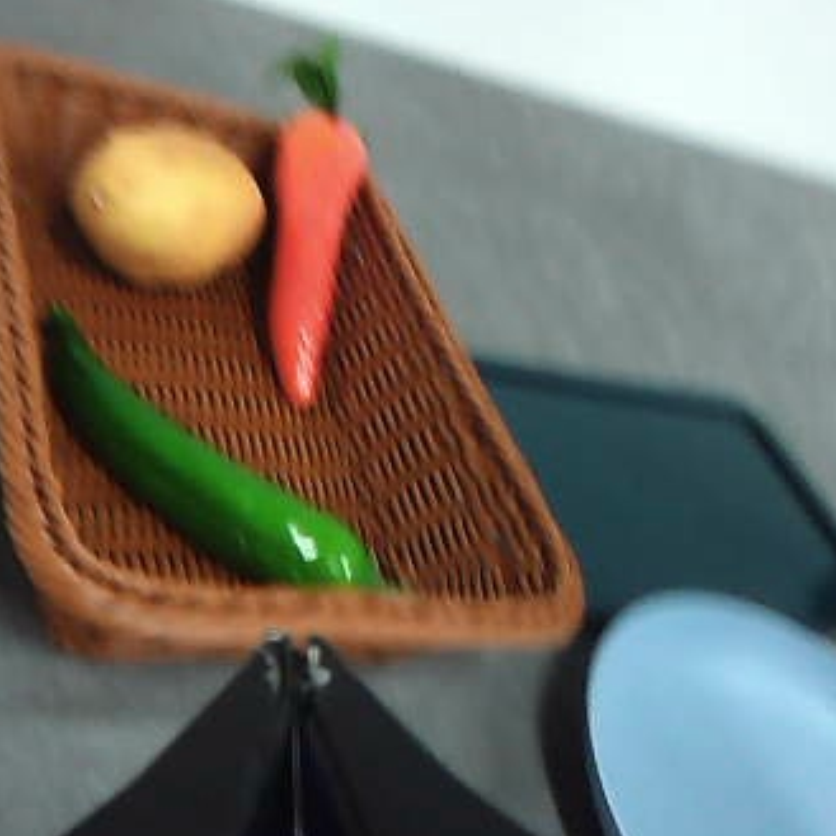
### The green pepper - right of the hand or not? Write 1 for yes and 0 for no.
0

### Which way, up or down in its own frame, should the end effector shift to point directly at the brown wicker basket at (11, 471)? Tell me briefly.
Move the gripper down.

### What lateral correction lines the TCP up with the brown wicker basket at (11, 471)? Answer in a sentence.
The side offset from the fingertips to the brown wicker basket works out to 3.0 in to the left.

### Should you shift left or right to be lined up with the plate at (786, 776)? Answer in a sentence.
Horizontally, the plate is offset from the gripper to the right.

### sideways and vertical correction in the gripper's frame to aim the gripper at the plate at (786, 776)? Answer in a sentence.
Move the gripper 7.7 in to the right and 8.4 in down.

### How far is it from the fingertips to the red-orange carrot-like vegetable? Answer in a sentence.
The gap from the gripper tips to the red-orange carrot-like vegetable is around 14.8 in.

